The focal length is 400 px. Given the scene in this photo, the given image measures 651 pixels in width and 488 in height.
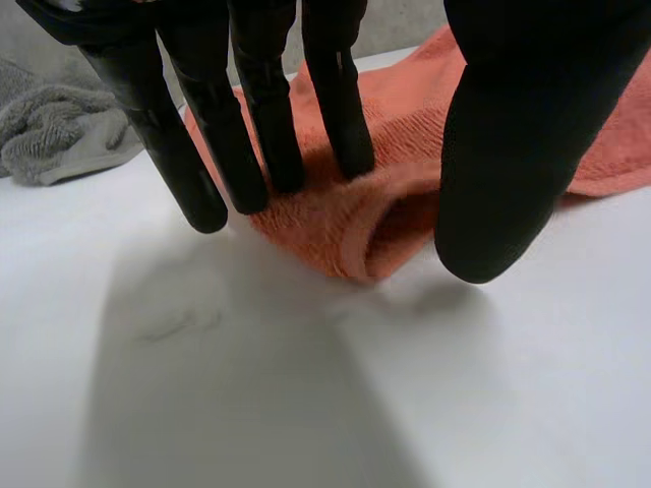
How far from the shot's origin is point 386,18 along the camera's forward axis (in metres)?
0.662

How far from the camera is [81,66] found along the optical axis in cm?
55.3

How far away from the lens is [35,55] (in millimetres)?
530

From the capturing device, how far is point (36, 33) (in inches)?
20.51

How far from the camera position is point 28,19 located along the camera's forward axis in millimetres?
514

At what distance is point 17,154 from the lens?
0.498 meters

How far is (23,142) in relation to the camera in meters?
0.506
